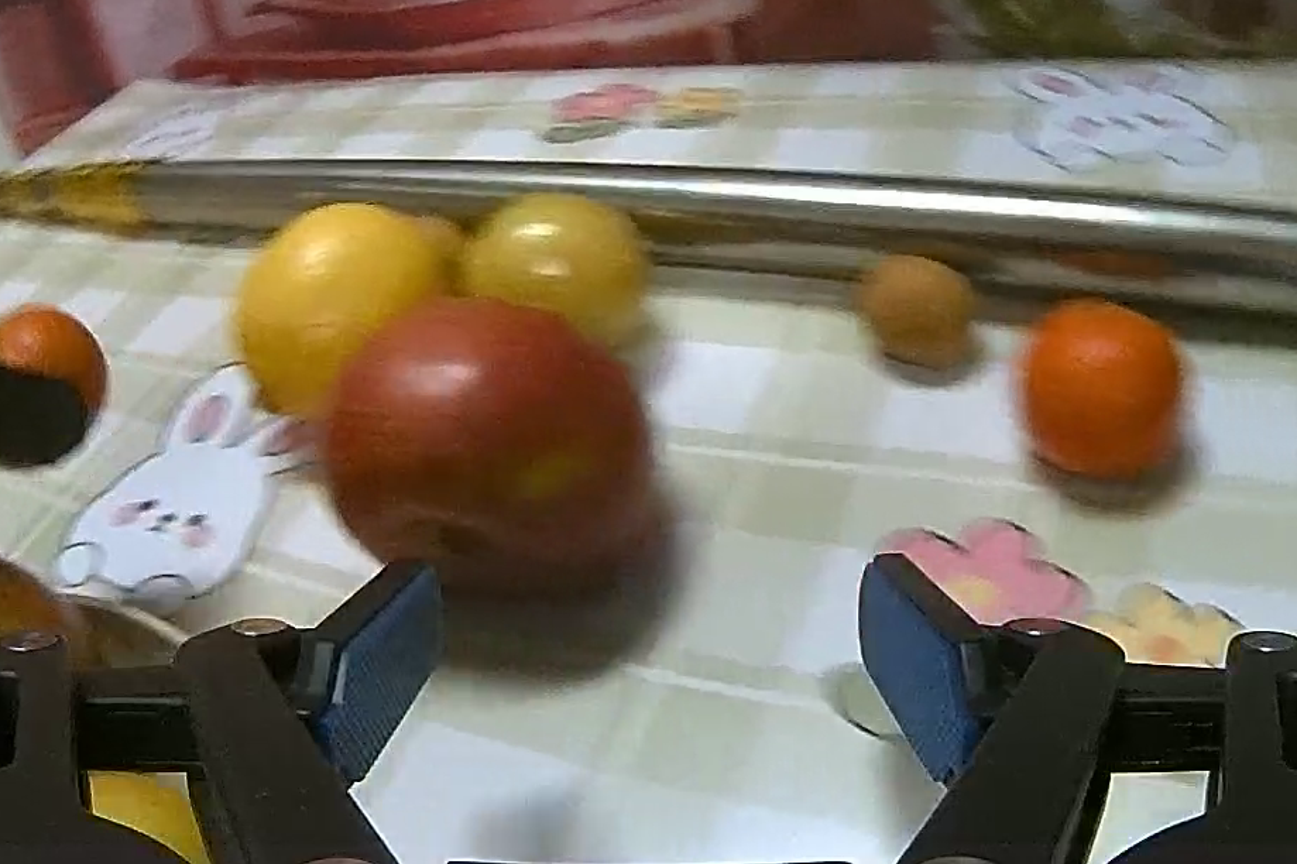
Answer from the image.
Suppose a drawer is sized exactly for the red apple. Could the small brown fruit at 919,307 go in it?
=> yes
Project the centers of the small brown fruit at 919,307 and the red apple onto the image's horizontal axis. Which end of the resulting interval, right or left, comes from the red apple?
=> left
Suppose a toy car drives from the small brown fruit at 919,307 straight to the photo's left side. Does it have to cross the middle of the photo?
=> yes
If one were laid flat on top of the other, which could end up completely hidden from above, the small brown fruit at 919,307 or the red apple?
=> the small brown fruit
